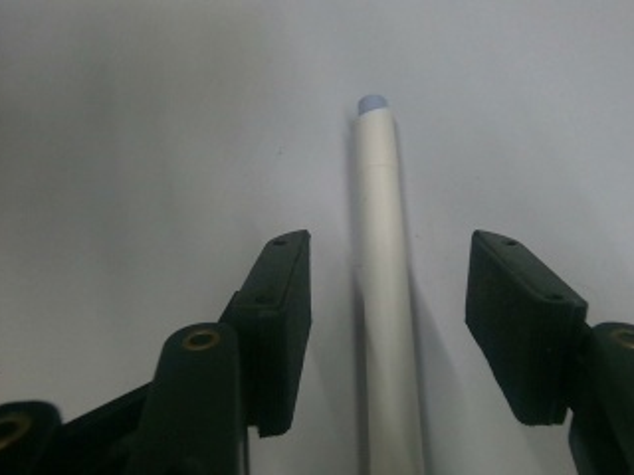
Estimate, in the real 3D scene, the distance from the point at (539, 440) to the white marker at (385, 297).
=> 5.5 cm
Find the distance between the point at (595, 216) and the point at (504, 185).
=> 3.1 cm
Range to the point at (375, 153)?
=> 13.6 cm
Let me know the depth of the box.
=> Not visible
